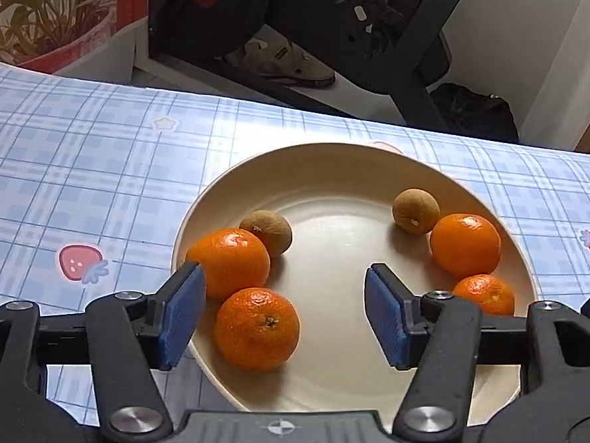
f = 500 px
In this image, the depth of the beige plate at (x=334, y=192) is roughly twelve inches.
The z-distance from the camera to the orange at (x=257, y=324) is eight inches.
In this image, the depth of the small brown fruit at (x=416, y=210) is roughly eleven inches.
